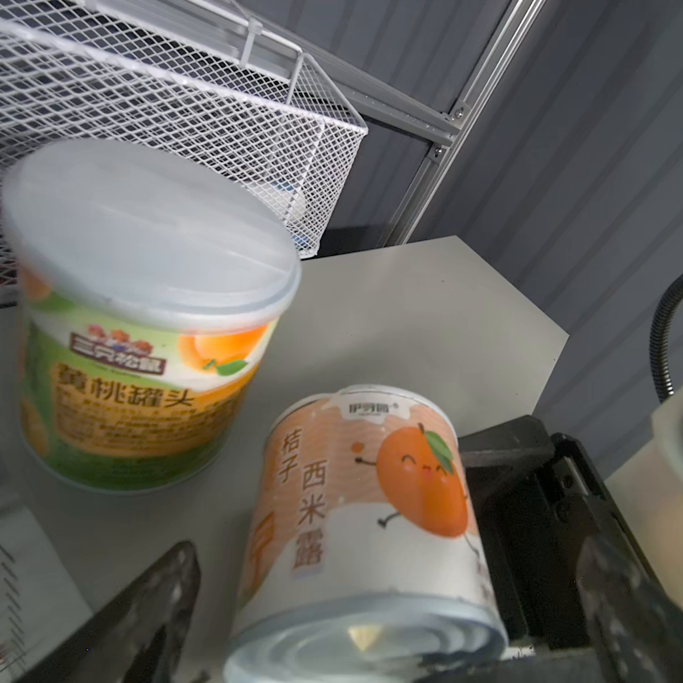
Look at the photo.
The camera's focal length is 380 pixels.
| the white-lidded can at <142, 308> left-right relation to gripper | left |
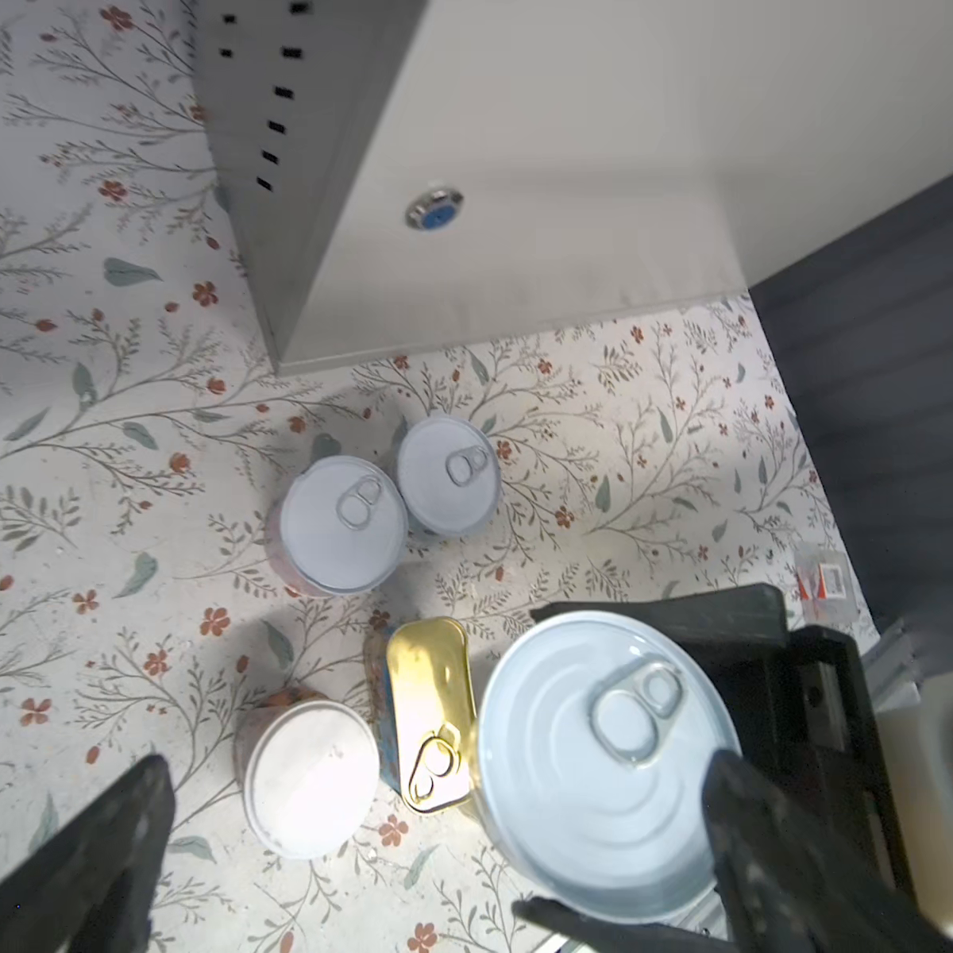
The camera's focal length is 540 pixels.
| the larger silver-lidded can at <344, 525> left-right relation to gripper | left |
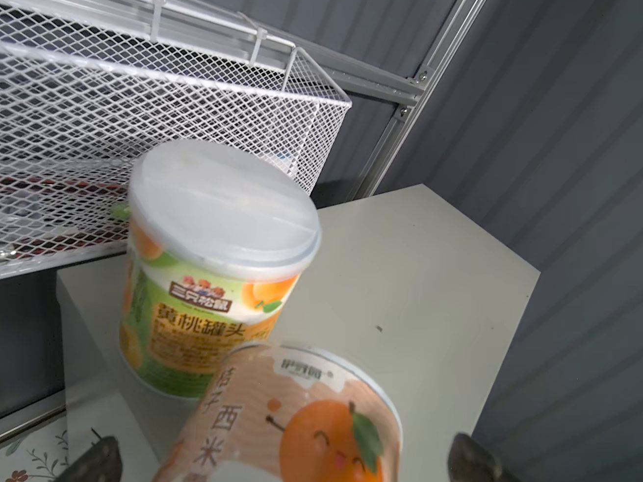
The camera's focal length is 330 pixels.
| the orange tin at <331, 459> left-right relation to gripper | right |
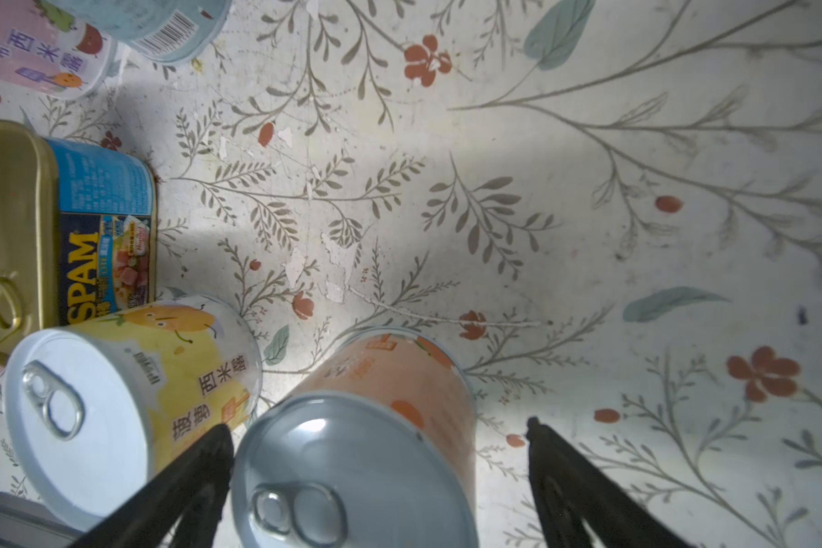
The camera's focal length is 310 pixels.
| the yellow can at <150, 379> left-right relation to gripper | left |
